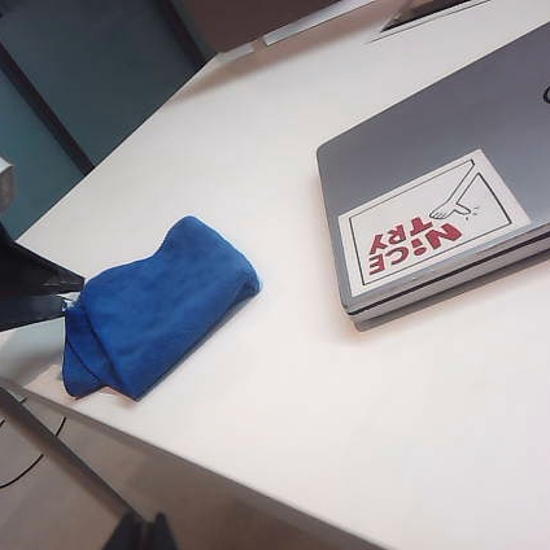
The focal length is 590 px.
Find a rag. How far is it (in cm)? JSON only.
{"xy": [157, 305], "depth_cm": 45.3}
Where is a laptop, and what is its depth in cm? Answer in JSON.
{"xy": [480, 195], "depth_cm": 31.6}
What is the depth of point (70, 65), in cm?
301.6
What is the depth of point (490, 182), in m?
0.319
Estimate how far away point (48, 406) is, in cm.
48.2
